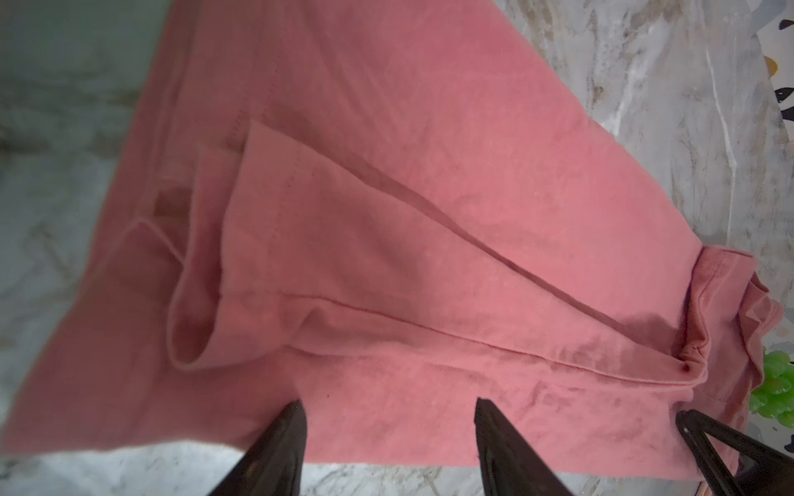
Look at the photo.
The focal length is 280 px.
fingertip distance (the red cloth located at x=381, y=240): 2.3 inches
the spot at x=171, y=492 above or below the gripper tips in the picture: below
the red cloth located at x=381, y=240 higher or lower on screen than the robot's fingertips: higher
